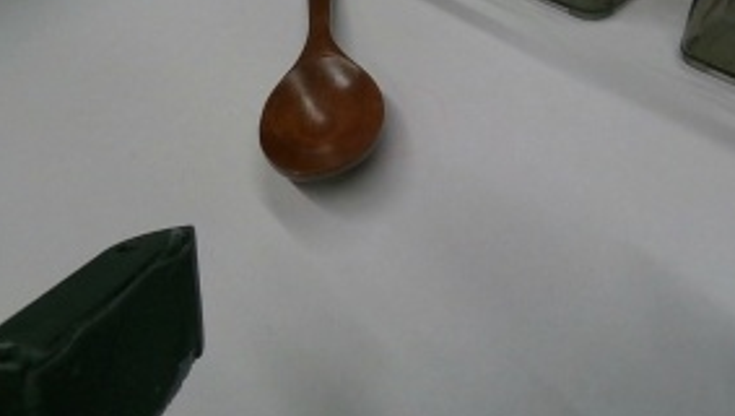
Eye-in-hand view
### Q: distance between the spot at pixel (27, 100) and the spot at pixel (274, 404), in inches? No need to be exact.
About 7 inches

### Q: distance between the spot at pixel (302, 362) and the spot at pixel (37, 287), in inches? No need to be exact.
About 3 inches

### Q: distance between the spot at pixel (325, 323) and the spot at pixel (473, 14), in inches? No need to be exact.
About 6 inches

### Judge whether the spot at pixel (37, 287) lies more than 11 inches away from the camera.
No

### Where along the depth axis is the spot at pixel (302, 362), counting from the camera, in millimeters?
About 144 millimeters

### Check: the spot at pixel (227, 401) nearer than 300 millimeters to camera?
Yes

